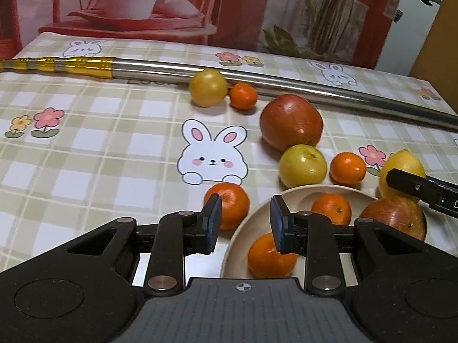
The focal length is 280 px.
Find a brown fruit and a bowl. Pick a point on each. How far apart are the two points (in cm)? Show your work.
Brown fruit: pixel (290, 122), depth ≈ 27.9 cm
Bowl: pixel (300, 198), depth ≈ 24.1 cm
Gap across the image ≈ 6.9 cm
Depth gap = 27.9 - 24.1 = 3.8 cm
Distance = sqrt(gap across the image^2 + depth gap^2) = sqrt(6.9^2 + 3.8^2) = 7.9 cm
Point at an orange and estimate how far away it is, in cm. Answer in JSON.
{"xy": [265, 263], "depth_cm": 18.2}
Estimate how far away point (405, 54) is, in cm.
102.4
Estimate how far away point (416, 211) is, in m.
0.197
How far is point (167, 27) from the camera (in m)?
0.630
